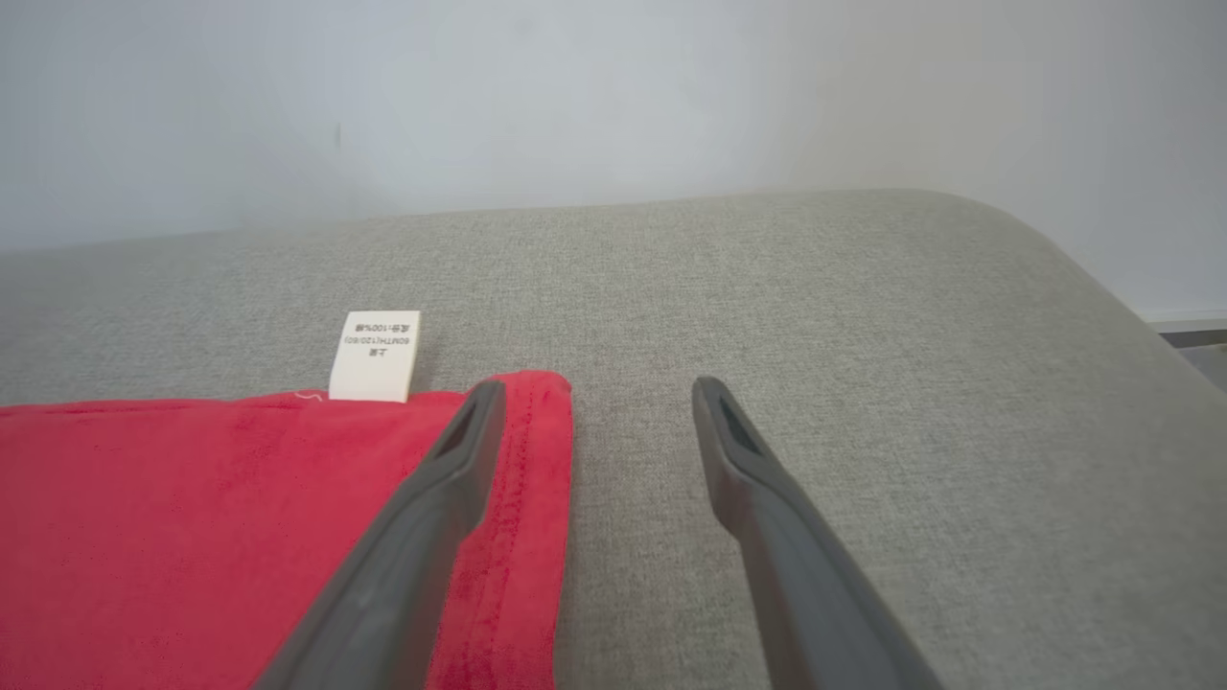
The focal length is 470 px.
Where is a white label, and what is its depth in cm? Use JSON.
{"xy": [375, 356], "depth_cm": 15.8}
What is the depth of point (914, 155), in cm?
38.9
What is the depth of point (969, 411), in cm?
16.3
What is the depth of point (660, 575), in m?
0.125
